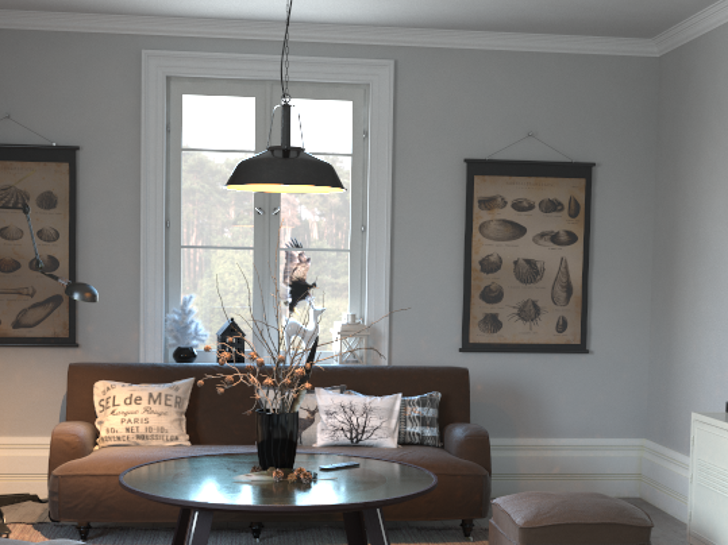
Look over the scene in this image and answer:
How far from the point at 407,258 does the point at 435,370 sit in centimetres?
85

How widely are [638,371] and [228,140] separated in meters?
2.80

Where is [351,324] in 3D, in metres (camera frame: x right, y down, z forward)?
(-0.07, 0.30, 6.86)

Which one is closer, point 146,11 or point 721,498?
point 721,498

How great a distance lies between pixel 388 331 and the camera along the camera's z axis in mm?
7013

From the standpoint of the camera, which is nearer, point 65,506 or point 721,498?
point 721,498

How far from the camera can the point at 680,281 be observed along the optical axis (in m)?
6.75

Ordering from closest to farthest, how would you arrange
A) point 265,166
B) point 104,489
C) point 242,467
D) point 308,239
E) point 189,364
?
point 265,166 < point 242,467 < point 104,489 < point 189,364 < point 308,239

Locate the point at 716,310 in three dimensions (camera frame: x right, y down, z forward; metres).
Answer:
(1.84, 0.20, 6.21)

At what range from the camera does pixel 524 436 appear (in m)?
7.14

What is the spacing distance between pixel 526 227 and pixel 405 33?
1.32 meters

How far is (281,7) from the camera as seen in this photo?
6525 mm

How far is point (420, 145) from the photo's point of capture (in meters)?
7.07

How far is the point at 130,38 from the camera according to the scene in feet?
22.6

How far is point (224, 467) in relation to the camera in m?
5.09

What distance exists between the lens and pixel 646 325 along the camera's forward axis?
23.7 feet

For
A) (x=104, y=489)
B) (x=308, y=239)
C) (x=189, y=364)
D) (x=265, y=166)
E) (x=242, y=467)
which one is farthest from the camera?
(x=308, y=239)

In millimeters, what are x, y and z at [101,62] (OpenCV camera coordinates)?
(-1476, -1179, 6882)

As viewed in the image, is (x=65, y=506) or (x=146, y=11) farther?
(x=146, y=11)

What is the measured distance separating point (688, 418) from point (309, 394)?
6.92 ft

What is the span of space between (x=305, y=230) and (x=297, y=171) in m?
2.37

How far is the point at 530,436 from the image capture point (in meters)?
7.14

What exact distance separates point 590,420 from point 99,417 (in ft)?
9.61
